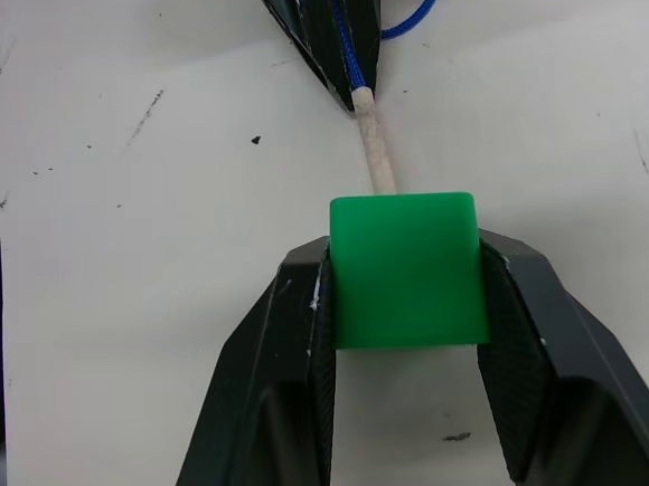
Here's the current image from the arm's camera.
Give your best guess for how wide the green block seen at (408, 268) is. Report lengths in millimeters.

27 millimeters

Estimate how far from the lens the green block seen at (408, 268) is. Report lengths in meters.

0.080 meters

